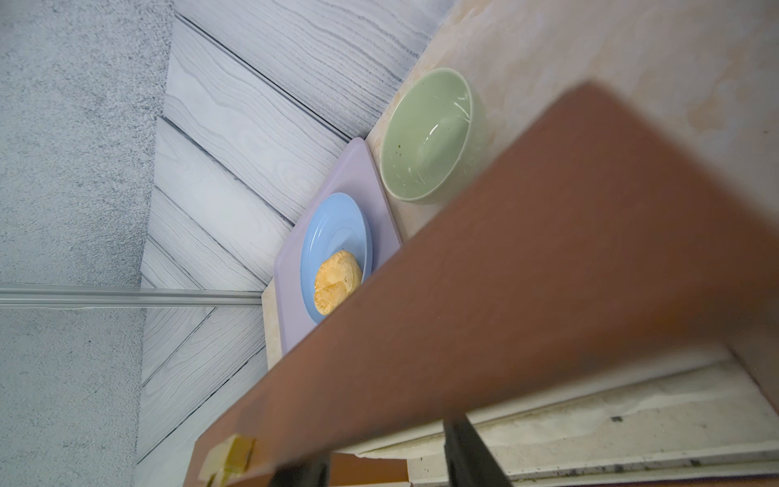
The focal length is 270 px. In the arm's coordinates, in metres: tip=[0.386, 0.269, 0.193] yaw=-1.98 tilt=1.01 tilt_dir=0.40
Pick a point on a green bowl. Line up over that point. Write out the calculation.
Green bowl: pixel (436, 130)
Spot straight below the gripper: (559, 356)
Gap right in the picture ~ -0.091 m
Gap up in the picture ~ 0.207 m
Picture right, in the arm's axes = (cos(yaw), sin(yaw)) = (cos(-1.98), sin(-1.98)) = (-0.398, -0.917)
Picture up, in the arm's axes = (-sin(yaw), cos(yaw)) = (0.917, -0.398)
Move = gap right * picture right + gap up * picture up = -0.091 * (-0.398, -0.917) + 0.207 * (0.917, -0.398) = (0.226, 0.001) m
Target = tip + move = (0.386, 0.269) + (0.226, 0.001) = (0.612, 0.270) m
Distance to move = sqrt(0.226**2 + 0.001**2) = 0.226 m
Lined up already (within 0.02 m)? 0.226 >= 0.02, so no
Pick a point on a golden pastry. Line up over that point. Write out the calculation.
Golden pastry: pixel (339, 274)
Spot straight below the gripper: (559, 356)
Gap right in the picture ~ -0.244 m
Gap up in the picture ~ 0.072 m
Picture right, in the arm's axes = (cos(yaw), sin(yaw)) = (cos(-1.98), sin(-1.98)) = (-0.398, -0.917)
Picture up, in the arm's axes = (-sin(yaw), cos(yaw)) = (0.917, -0.398)
Move = gap right * picture right + gap up * picture up = -0.244 * (-0.398, -0.917) + 0.072 * (0.917, -0.398) = (0.163, 0.195) m
Target = tip + move = (0.386, 0.269) + (0.163, 0.195) = (0.549, 0.464) m
Distance to move = sqrt(0.163**2 + 0.195**2) = 0.254 m
Lined up already (within 0.02 m)? 0.254 >= 0.02, so no
